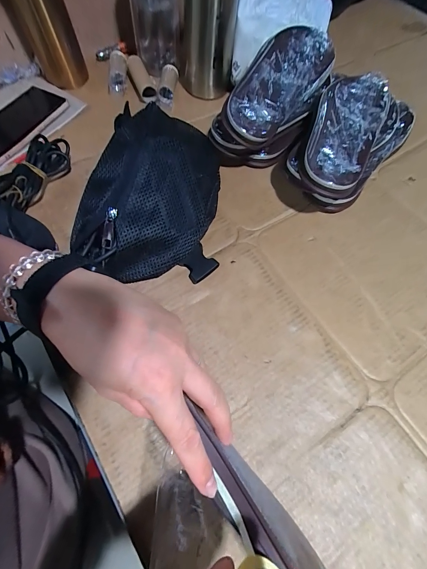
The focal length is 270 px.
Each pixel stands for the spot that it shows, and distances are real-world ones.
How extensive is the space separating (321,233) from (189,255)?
0.631ft

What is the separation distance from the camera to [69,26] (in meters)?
0.449

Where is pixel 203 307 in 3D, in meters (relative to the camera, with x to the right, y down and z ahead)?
(-0.012, 0.030, 0.326)

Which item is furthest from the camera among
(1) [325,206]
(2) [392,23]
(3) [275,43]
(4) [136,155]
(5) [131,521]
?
(2) [392,23]

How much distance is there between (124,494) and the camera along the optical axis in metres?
0.238

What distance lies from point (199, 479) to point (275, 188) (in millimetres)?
376

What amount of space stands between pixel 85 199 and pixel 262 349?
25.8 cm

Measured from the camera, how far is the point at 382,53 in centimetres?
58.0

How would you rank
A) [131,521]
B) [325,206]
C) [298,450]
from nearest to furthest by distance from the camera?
[131,521] → [298,450] → [325,206]

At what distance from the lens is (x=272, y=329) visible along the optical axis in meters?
0.319

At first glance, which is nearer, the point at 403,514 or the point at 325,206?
the point at 403,514

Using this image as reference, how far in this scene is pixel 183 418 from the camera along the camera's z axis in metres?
0.161

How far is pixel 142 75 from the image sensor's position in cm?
49.6

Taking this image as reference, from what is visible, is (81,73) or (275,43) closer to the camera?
(275,43)

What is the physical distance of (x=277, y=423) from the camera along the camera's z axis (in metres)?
0.275

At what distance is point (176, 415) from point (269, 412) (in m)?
0.156

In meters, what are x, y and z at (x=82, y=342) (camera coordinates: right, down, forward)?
(-0.081, 0.037, 0.165)

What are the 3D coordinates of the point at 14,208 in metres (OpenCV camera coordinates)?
(-0.243, -0.090, 0.332)

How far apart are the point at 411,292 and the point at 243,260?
8.59 inches

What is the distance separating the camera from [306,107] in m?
0.453

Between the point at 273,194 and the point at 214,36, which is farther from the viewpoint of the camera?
the point at 214,36

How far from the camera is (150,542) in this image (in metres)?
0.218

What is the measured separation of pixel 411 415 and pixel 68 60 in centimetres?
71.0
